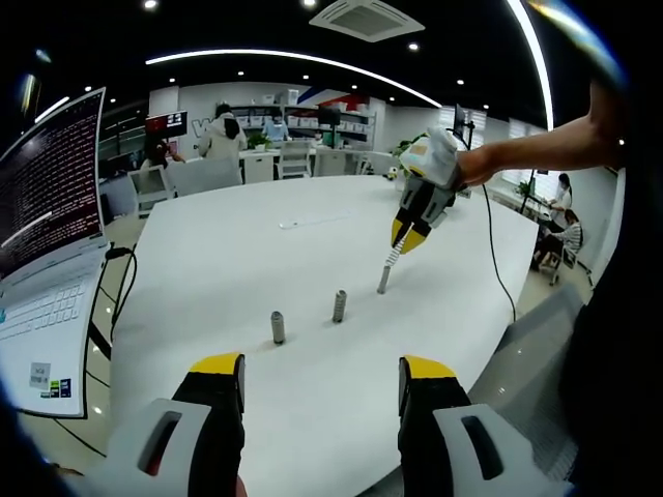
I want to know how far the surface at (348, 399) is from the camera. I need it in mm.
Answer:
224 millimetres.
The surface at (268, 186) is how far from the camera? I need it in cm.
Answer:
103.1 centimetres.
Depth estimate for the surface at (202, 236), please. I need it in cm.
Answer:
55.0 centimetres.
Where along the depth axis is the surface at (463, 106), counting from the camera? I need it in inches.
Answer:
162.7 inches.
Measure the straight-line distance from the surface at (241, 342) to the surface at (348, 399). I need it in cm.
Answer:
16.7 centimetres.
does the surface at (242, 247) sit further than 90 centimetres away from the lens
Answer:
No.
